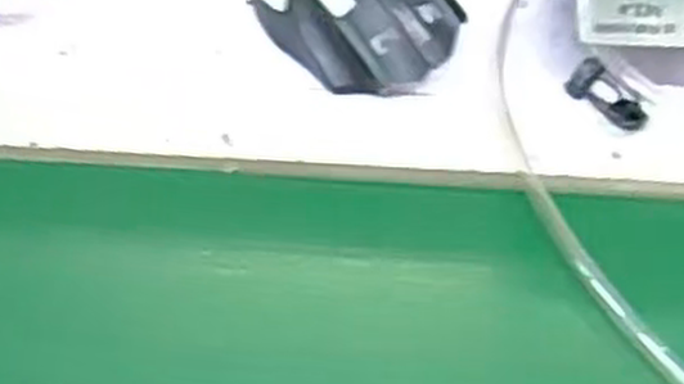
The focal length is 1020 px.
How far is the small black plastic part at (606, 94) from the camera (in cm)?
47.1
